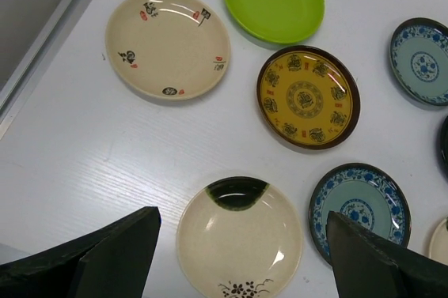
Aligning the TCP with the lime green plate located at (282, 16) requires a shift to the right.
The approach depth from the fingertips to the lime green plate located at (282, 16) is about 0.384 m.
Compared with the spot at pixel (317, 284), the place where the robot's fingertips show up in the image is higher.
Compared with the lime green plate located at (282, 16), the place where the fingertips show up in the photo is lower.
